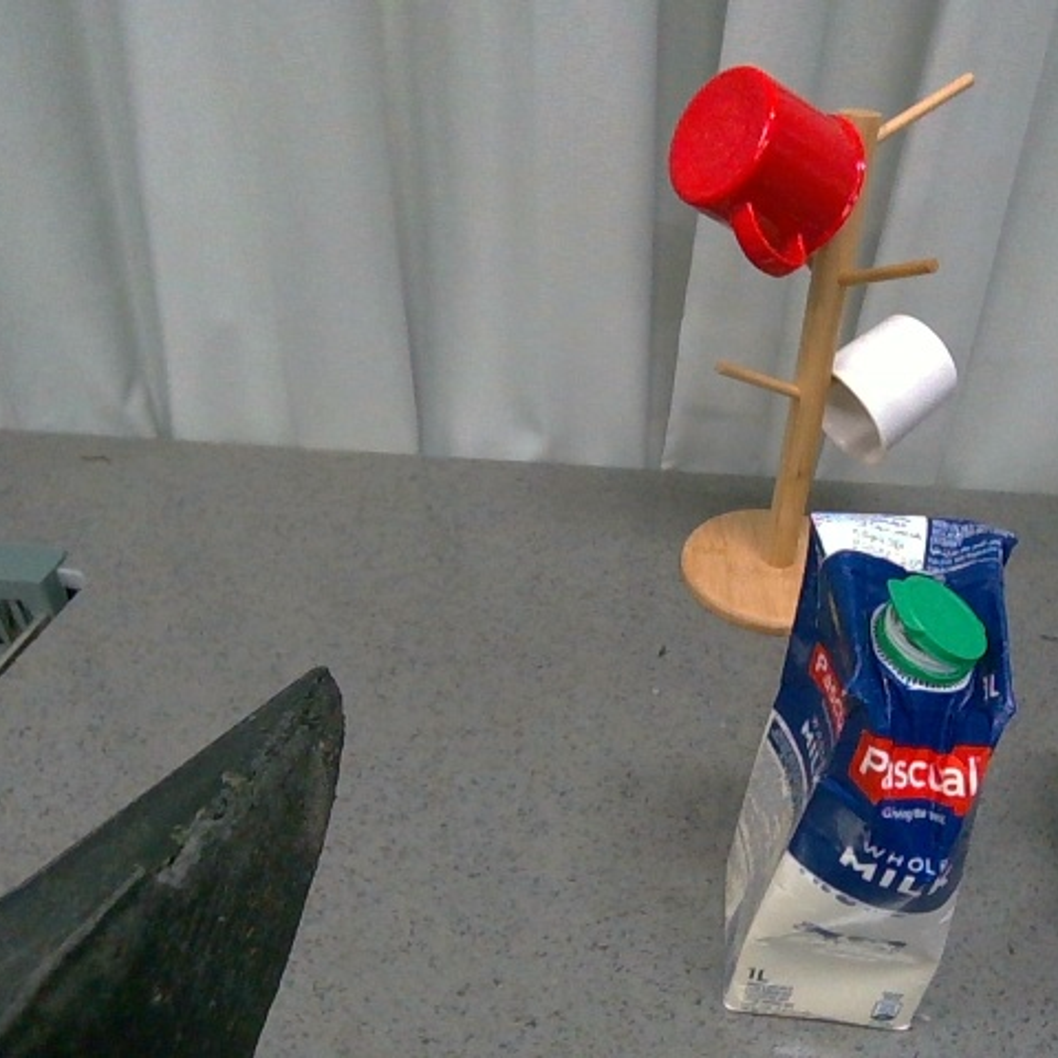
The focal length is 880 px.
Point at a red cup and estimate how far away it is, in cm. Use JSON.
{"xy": [765, 135], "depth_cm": 38.2}
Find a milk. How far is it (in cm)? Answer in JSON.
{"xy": [862, 772], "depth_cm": 25.1}
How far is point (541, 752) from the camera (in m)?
0.454
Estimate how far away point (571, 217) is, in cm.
59.9
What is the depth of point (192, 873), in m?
0.070
